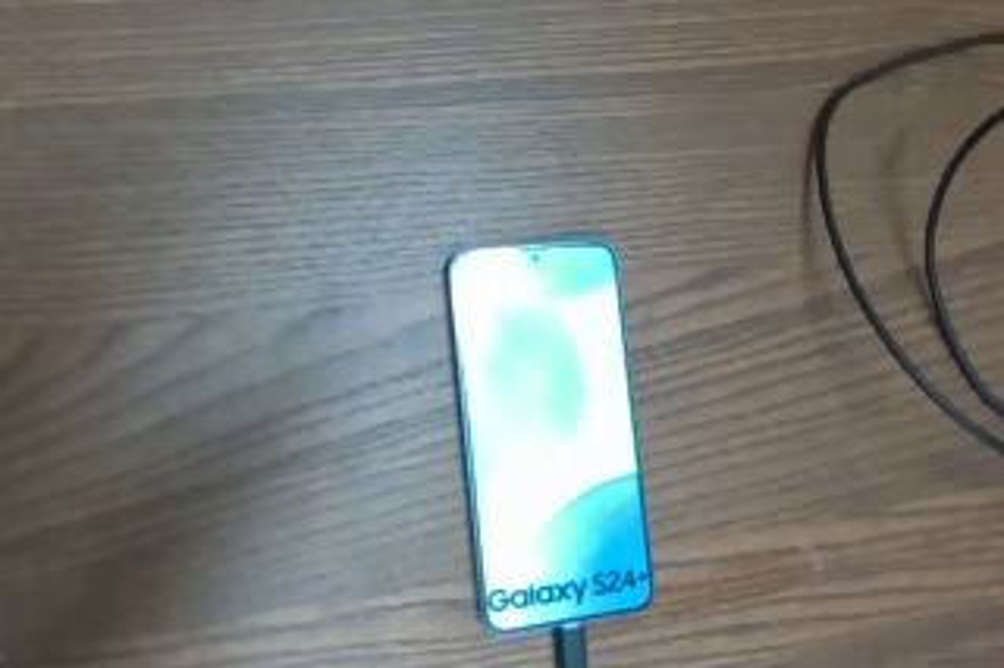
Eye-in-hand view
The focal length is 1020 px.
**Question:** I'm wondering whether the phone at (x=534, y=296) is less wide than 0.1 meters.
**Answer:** Yes.

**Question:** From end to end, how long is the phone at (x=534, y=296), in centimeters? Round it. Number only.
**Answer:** 16

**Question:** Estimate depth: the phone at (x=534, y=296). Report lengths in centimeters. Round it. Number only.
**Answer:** 44

